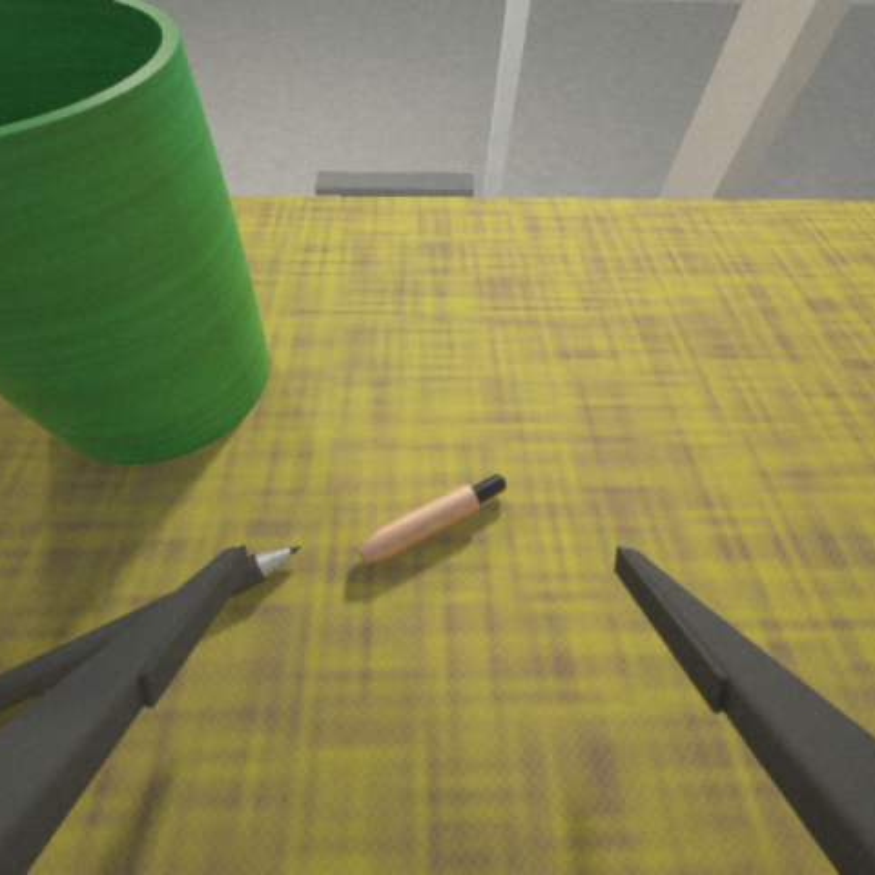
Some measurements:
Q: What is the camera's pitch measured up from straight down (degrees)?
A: 34°
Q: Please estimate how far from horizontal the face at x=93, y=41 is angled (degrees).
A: 90°
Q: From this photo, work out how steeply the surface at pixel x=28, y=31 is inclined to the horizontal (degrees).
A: 90°
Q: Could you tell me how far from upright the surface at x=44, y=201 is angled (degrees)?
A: 0°
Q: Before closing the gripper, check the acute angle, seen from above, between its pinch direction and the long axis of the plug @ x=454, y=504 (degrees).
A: 30°
